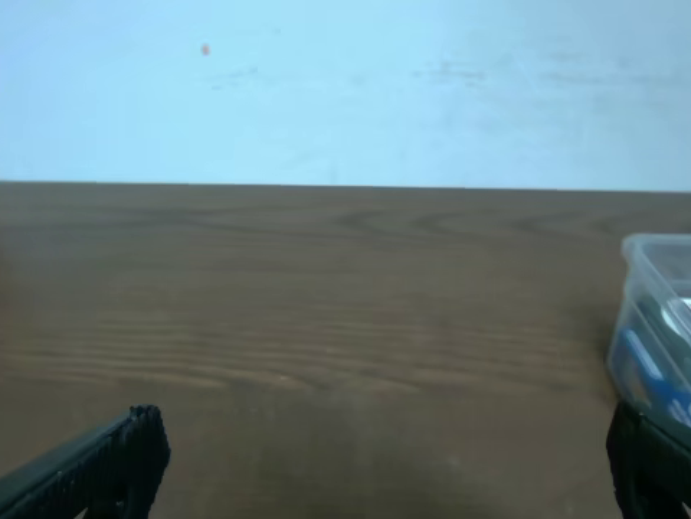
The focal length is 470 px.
Prompt: Where along the depth axis is point column 203, row 170, counting from the camera? I need it in meters. Just the number.
Response: 0.612

Prompt: Point column 481, row 46 vs point column 642, row 340: is the first one farther from the camera? True or false?
Response: True

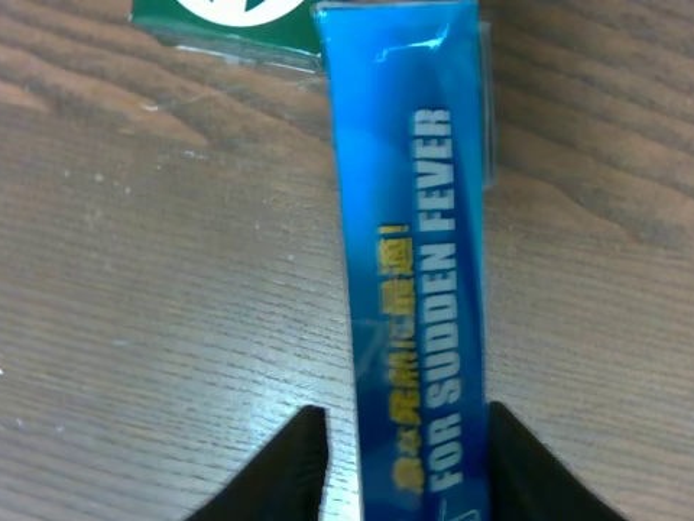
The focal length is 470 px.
Prompt: Where along the depth axis is point column 188, row 436, counting from the camera? I need it in meters. Just the number.
Response: 0.190

Prompt: Point column 513, row 423 vs point column 315, row 330: is the first one farther from the camera? True or false?
Response: False

